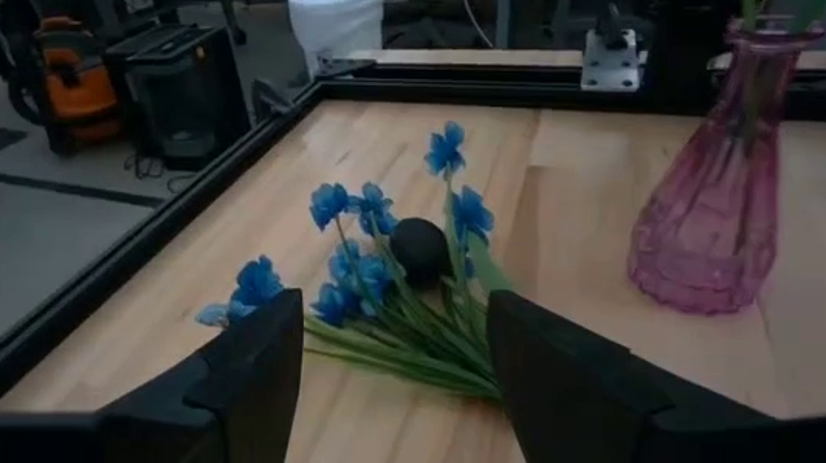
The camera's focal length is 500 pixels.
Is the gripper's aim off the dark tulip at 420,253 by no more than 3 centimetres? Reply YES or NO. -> NO.
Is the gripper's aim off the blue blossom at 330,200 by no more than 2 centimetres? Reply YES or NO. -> NO.
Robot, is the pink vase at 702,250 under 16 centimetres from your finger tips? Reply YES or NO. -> NO.
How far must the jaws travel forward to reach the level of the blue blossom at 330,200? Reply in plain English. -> The blue blossom at 330,200 lies ahead of the gripper tips, along the gripper axis, by 19.2 centimetres.
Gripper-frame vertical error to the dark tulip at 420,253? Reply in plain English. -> In the gripper's own frame, the vertical correction needed to align with the dark tulip at 420,253 is 5.9 centimetres down.
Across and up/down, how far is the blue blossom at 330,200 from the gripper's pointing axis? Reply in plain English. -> To center the blue blossom at 330,200 on the tool axis, the gripper moves 2.6 centimetres to the left and 3.1 centimetres down.
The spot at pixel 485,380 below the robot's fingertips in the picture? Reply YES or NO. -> YES.
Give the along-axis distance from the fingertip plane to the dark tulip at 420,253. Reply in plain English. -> To be level with the dark tulip at 420,253, the gripper must still advance 17.6 centimetres.
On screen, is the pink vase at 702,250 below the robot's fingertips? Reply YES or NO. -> NO.
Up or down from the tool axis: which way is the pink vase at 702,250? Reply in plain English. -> In the gripper's own frame, the vertical direction toward the pink vase at 702,250 is down.
